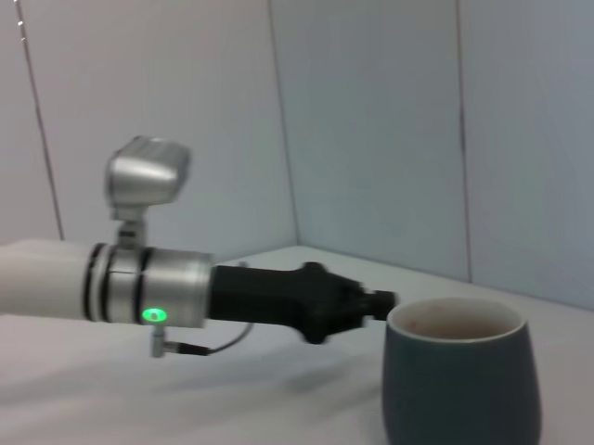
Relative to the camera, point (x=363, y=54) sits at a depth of 0.769 m.
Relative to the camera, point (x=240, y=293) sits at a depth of 0.404 m.
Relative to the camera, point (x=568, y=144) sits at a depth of 0.540 m.
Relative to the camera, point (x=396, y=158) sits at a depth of 0.746 m.
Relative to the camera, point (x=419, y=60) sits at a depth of 0.684 m.
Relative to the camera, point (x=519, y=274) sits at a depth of 0.613 m.
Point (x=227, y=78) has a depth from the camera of 0.921 m.
